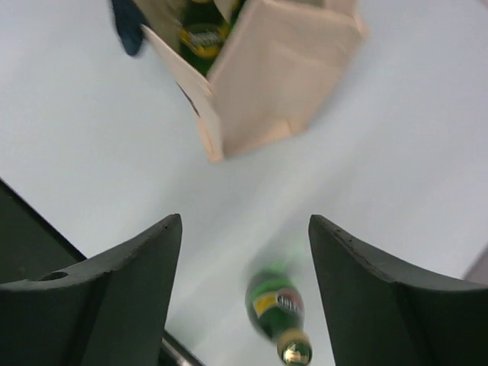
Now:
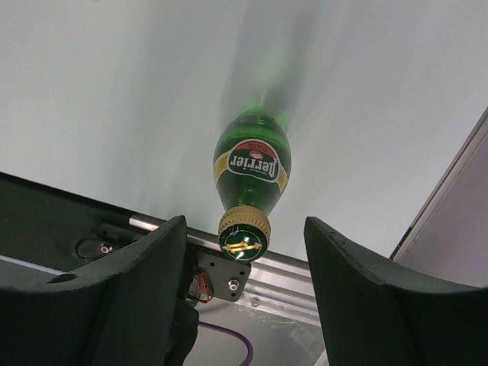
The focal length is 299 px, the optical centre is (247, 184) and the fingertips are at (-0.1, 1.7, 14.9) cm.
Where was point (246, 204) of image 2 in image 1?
[292, 327]
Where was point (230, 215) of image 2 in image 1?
[285, 335]
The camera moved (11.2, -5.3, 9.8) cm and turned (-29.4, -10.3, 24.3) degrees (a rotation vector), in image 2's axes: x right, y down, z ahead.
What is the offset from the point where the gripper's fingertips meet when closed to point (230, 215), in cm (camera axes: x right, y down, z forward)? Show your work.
In image 1: (285, 335)
Lens distortion: small
Without the rotation = (285, 335) rotated by (29.4, 10.3, -24.3) degrees = (360, 139)
Disparity in x = 360 - 230 = 130 px
Pixels from centre = 360 - 247 = 113 px
Depth = (focal length × move right - pixels from centre × move ahead) / disparity = (299 × 11.2 - 113 × 9.8) / 130 = (3348.8 - 1107.4) / 130 = 2241.4 / 130 = 17.2 cm
Right of the camera = (x - centre x) × depth / focal length = (230 - 247) × 17.2 / 299 = -1.0 cm
Down from the camera = (y - centre y) × depth / focal length = (215 - 184) × 17.2 / 299 = 1.8 cm
From the fingertips = (right, down, depth) - fingertips = (-1.0, 1.8, 17.2) - (-0.1, 1.7, 14.9) = (-0.9, 0.1, 2.3) cm
Would the fingertips close on that exact spot? maybe
